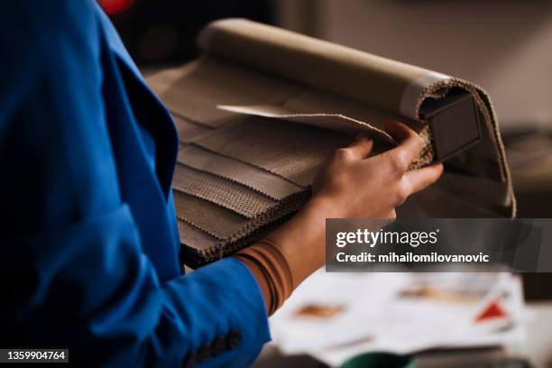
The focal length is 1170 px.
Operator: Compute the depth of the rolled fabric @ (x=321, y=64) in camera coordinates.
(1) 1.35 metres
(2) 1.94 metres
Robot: (1)
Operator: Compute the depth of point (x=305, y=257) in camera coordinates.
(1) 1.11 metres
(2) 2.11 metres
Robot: (1)
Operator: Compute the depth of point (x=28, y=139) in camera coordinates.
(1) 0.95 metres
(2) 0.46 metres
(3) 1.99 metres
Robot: (1)
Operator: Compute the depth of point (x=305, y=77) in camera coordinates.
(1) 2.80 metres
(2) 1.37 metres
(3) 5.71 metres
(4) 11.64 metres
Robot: (2)
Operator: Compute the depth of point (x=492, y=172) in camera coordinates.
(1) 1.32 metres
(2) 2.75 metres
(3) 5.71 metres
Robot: (1)
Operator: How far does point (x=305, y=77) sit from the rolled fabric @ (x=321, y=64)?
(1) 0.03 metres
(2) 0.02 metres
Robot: (1)
